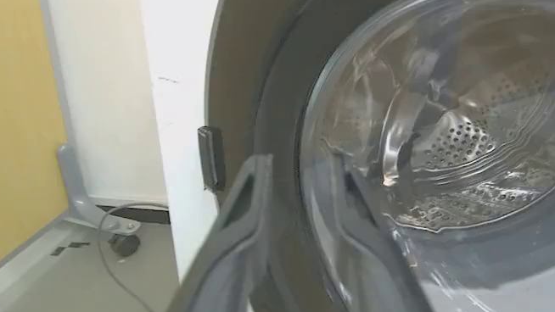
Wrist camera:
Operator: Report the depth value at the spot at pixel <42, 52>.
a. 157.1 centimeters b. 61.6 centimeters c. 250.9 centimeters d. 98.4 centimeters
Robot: d. 98.4 centimeters
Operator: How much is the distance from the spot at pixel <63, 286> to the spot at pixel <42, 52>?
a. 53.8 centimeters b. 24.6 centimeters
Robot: a. 53.8 centimeters
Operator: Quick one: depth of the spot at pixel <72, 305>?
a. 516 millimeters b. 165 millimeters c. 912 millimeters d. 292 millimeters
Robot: c. 912 millimeters
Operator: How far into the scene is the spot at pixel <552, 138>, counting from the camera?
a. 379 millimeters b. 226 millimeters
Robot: a. 379 millimeters
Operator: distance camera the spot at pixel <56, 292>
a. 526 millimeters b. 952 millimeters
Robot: b. 952 millimeters
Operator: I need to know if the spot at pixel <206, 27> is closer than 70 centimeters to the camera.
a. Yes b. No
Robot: a. Yes
